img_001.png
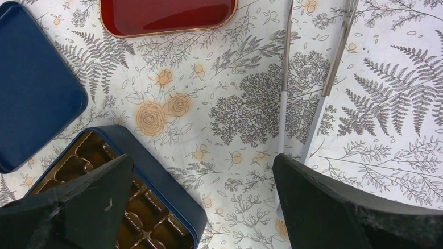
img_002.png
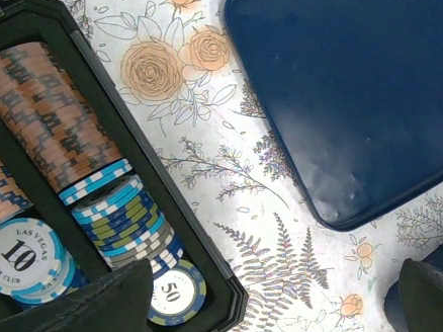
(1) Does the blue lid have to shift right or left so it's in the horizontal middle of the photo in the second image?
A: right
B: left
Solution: B
